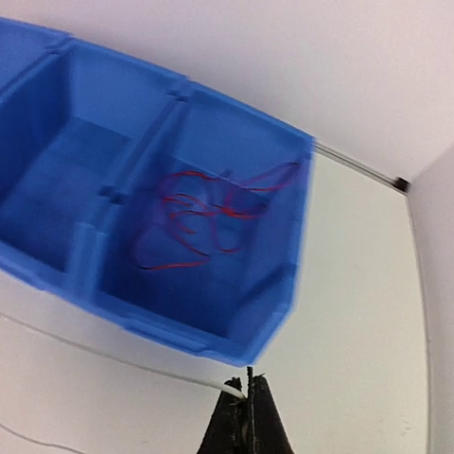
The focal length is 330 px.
Prompt: Judging by the image, how wide do you think the end blue plastic bin at <218, 309> is? A rough figure will do. Spell it out.
Response: fifteen centimetres

